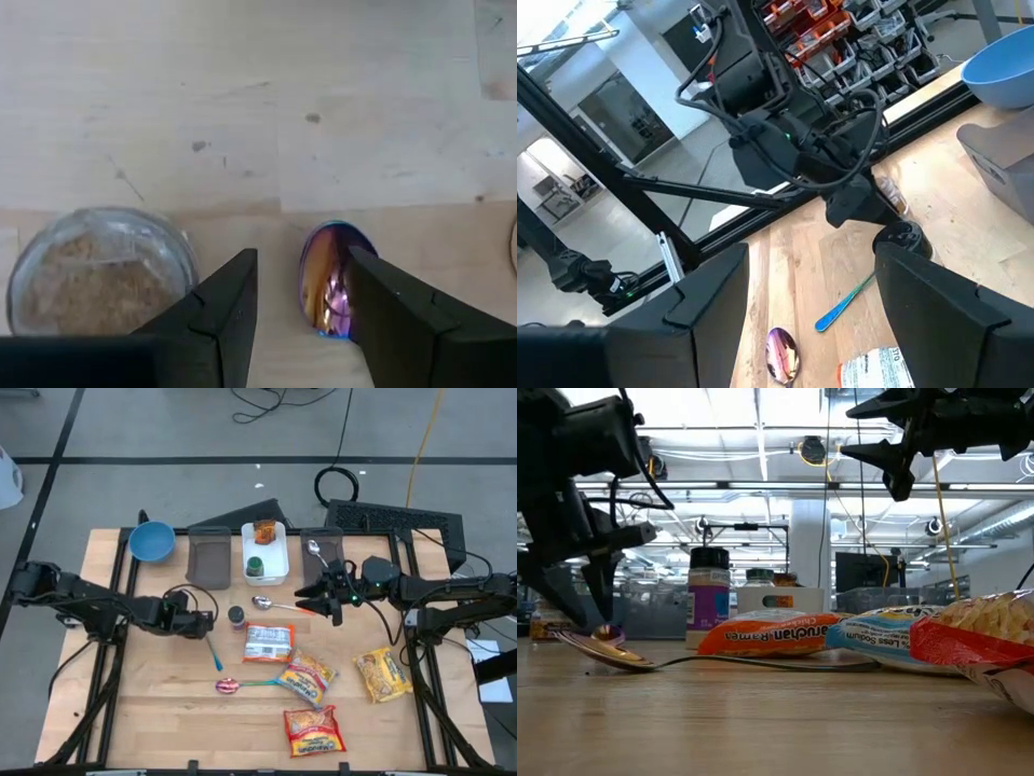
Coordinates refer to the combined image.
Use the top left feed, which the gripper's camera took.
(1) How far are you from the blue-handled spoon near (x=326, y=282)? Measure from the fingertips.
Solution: 15 millimetres.
